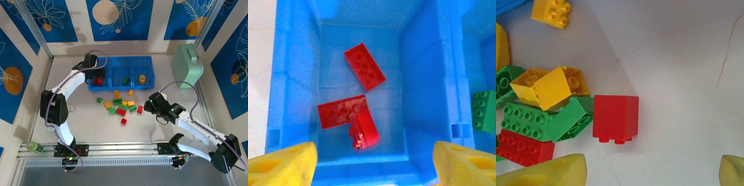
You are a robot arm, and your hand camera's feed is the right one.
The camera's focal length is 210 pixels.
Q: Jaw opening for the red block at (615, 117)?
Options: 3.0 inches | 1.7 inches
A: 1.7 inches
